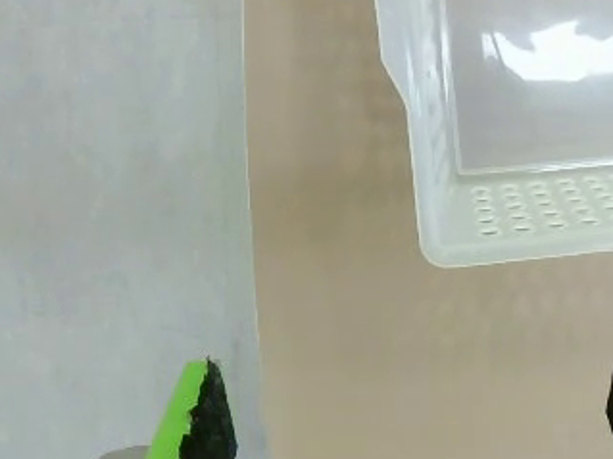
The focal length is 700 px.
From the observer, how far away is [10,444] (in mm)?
1450

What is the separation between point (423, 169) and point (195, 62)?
0.963 m

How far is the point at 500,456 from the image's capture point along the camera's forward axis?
0.333 m

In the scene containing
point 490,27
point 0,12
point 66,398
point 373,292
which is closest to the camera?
point 490,27

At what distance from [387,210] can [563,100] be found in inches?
3.57

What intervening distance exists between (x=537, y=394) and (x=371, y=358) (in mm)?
82

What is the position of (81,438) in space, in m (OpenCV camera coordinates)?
(-0.486, 0.450, 1.401)

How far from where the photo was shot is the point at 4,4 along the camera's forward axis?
1.166 m

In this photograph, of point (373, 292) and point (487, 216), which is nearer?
point (487, 216)

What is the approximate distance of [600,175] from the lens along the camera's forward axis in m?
0.275

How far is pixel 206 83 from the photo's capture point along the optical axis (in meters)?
1.133

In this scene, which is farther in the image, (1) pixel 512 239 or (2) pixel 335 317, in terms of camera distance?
(2) pixel 335 317

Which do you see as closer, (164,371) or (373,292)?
(373,292)

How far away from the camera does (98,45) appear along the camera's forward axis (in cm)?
115.1

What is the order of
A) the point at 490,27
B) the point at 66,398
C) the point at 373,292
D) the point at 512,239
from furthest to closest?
the point at 66,398
the point at 373,292
the point at 490,27
the point at 512,239

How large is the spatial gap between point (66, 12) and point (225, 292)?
22.51 inches

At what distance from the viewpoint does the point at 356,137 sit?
297 mm

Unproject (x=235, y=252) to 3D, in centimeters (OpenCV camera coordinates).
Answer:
(-12.4, 4.1, 120.8)

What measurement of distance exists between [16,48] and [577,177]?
1.159m

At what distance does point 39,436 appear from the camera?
142.3cm

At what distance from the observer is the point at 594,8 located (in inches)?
10.37

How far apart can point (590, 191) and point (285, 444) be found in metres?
0.199

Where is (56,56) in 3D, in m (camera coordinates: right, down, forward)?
(-0.455, -0.298, 1.172)
